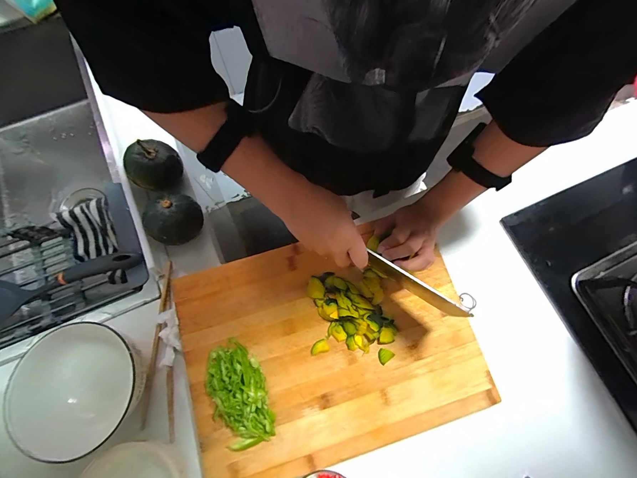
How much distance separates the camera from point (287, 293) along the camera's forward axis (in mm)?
437

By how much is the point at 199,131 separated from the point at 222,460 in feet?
1.34

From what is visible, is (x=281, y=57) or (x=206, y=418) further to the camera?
(x=206, y=418)

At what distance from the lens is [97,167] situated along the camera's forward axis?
2.373ft

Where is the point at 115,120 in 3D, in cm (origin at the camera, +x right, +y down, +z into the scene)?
(-34.2, -19.9, 48.3)

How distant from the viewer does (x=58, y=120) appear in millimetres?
731

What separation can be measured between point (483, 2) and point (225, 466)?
544 mm

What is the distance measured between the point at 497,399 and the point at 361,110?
1.445 ft

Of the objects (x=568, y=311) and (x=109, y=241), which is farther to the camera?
(x=109, y=241)

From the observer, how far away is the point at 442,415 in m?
0.40

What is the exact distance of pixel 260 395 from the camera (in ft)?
1.26

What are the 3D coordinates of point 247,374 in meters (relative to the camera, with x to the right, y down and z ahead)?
(-0.098, 0.186, 0.393)

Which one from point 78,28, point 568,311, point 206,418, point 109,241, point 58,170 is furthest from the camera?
point 58,170

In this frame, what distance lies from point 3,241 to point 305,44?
64.3 centimetres

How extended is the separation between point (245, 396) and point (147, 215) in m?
0.29

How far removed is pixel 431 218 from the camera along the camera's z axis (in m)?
0.40

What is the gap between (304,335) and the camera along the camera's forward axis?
0.42 meters

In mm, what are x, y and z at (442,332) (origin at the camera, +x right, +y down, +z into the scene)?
(186, 140, 431)

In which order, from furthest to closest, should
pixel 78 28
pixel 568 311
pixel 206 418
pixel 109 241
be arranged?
1. pixel 109 241
2. pixel 568 311
3. pixel 206 418
4. pixel 78 28

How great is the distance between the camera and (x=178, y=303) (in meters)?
0.43

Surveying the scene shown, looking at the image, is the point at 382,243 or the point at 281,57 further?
the point at 382,243

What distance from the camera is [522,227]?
48.2 centimetres

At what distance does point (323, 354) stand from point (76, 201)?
0.69 m
